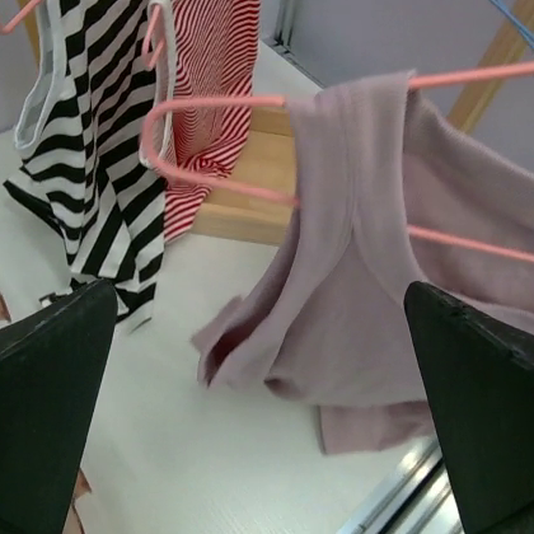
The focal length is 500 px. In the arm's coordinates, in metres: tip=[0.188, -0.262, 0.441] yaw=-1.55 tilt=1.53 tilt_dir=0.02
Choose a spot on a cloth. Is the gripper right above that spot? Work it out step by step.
Cloth: pixel (347, 266)
Where the gripper would land: (204, 517)
Gap right in the picture ≈ 0.051 m
Gap up in the picture ≈ 0.066 m
Picture right, in the arm's axes = (cos(yaw), sin(yaw)) = (cos(-1.55), sin(-1.55)) = (0.021, -1.000)
Picture up, in the arm's axes = (-sin(yaw), cos(yaw)) = (1.000, 0.021)
Move = gap right * picture right + gap up * picture up = 0.051 * (0.021, -1.000) + 0.066 * (1.000, 0.021) = (0.067, -0.050) m
New position = tip + move = (0.188, -0.262) + (0.067, -0.050) = (0.255, -0.312) m
Length of the move = sqrt(0.067^2 + (-0.050)^2) = 0.084 m
Lined up (within 0.02 m)? 0.084 >= 0.02, so no
